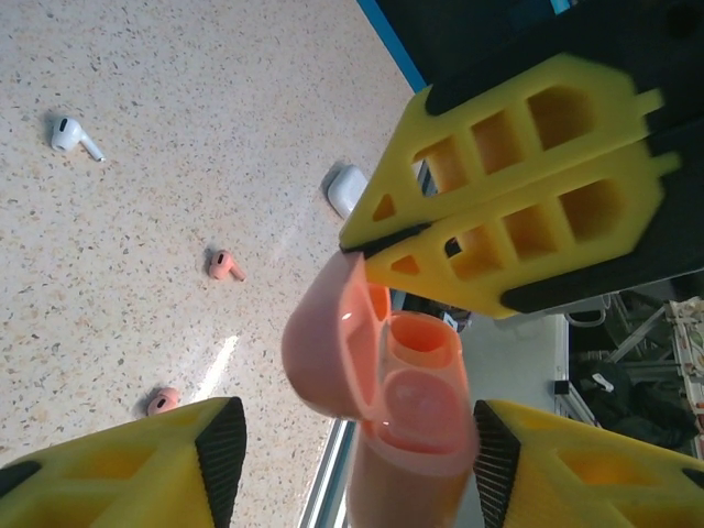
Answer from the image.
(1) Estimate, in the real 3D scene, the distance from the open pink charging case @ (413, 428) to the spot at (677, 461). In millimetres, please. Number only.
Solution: 41
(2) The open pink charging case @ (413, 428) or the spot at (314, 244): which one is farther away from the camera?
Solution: spot at (314, 244)
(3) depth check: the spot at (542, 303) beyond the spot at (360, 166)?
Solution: No
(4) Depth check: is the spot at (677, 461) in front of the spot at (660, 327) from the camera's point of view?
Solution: Yes
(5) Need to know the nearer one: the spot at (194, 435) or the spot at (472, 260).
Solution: spot at (194, 435)
